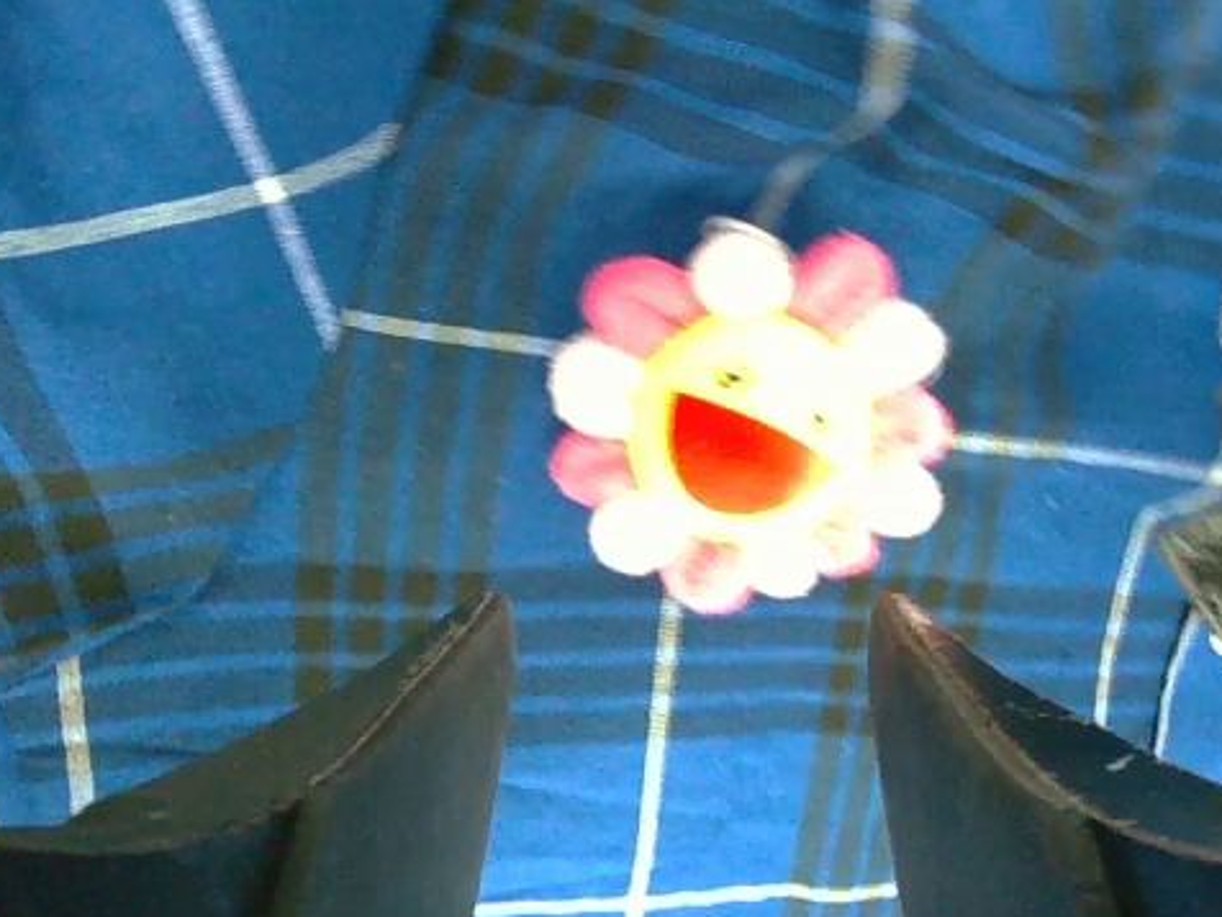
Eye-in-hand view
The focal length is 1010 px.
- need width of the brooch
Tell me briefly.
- I'd say 6.7 cm.
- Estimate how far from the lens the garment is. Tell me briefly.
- Somewhere near 15.4 cm.
